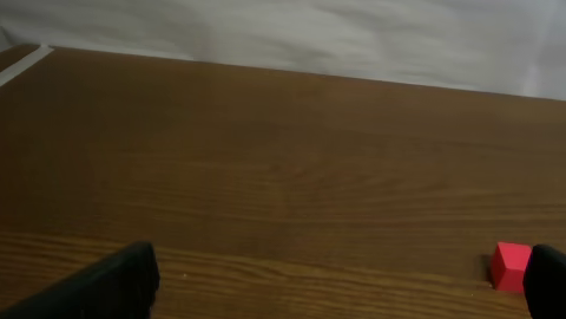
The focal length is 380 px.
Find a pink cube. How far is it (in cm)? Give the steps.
Position in the image: (511, 259)
Edge pixels: (504, 290), (514, 243)
Size in the image = √((514 - 504)² + (290 - 243)²) = 48 px
Physical size ≈ 3.7 cm
Depth = focal length × physical size / size in the image = 380 × 3.7 / 48 = 29.3 cm
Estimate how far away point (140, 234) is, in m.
0.323
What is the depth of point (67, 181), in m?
0.372
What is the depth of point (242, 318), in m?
0.264
